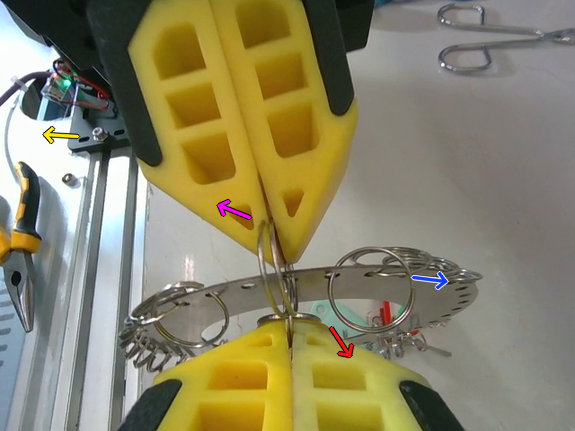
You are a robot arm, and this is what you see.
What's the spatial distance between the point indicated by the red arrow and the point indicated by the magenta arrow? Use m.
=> 0.043
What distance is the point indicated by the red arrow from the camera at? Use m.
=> 0.073
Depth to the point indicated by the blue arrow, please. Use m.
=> 0.116
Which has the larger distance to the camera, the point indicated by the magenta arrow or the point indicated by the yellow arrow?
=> point indicated by the yellow arrow
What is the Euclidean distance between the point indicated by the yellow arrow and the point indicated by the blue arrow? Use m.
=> 0.393
